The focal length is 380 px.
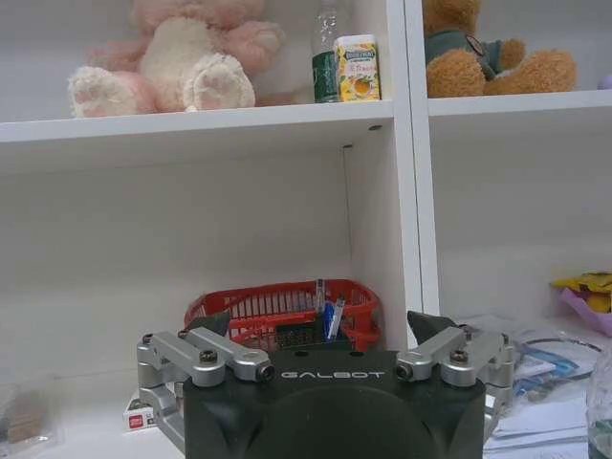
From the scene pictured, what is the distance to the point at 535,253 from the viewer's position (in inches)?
26.39

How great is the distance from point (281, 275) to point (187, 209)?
185mm

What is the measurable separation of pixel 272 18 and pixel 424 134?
0.353 meters

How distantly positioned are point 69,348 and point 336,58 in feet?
1.926

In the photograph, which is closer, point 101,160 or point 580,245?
point 101,160

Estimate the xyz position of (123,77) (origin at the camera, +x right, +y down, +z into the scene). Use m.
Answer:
(-0.197, -0.170, 0.408)

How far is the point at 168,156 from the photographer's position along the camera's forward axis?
505 millimetres

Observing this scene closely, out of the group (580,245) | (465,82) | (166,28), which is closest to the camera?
(465,82)

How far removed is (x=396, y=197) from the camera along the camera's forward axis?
0.397 meters

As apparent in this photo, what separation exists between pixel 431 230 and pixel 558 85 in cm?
24.6

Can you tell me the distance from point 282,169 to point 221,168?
3.84 inches

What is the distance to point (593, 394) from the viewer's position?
0.236 m

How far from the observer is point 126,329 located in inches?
23.59

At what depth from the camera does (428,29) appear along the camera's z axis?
20.93 inches

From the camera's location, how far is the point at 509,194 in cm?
65.6

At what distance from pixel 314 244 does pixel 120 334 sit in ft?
1.130

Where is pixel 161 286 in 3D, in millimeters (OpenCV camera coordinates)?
(-228, 87, 600)

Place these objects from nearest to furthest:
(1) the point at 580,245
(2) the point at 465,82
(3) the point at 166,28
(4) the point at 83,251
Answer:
(2) the point at 465,82 < (3) the point at 166,28 < (4) the point at 83,251 < (1) the point at 580,245

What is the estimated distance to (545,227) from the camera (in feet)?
2.193

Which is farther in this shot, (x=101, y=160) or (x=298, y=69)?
(x=298, y=69)

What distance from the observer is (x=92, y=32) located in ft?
1.837

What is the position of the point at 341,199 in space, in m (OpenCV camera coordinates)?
(0.064, -0.055, 0.622)
